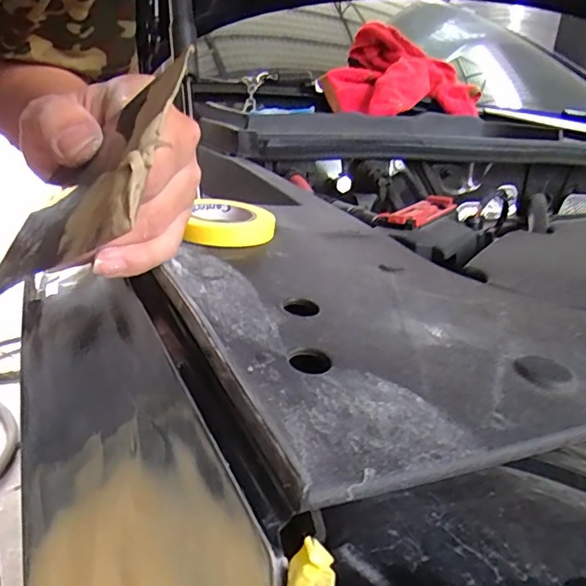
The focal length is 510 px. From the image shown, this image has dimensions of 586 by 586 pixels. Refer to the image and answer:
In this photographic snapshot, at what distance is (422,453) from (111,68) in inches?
13.70

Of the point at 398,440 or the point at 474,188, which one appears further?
the point at 474,188

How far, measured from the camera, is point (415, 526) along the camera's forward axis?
0.143 m

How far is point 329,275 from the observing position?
274 millimetres

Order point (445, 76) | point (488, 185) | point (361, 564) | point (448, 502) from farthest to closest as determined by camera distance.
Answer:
point (445, 76) > point (488, 185) > point (448, 502) > point (361, 564)

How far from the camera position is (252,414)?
0.530 feet

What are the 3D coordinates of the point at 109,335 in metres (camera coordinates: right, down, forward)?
(-0.089, 0.021, 0.249)

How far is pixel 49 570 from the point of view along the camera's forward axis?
206 millimetres

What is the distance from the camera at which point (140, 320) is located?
0.229m

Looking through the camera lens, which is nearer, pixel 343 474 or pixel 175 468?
pixel 343 474

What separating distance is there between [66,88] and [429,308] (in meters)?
0.296

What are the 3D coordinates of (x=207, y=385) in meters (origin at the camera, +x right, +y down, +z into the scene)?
(-0.031, 0.033, 0.184)

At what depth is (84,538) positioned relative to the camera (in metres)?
0.196

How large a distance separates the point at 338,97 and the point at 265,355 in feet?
2.552

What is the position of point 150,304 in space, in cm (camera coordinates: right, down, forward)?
(-6.4, 0.5, 23.1)

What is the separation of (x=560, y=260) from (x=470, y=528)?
0.831ft

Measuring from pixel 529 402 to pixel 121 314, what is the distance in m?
0.185

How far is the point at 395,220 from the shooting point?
39.7 centimetres

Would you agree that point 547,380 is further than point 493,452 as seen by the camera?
Yes

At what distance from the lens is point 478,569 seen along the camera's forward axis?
0.431 ft

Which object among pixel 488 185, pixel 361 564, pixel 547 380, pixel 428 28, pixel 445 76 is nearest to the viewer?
pixel 361 564

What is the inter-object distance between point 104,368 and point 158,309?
0.042 meters

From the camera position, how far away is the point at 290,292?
24.6 centimetres
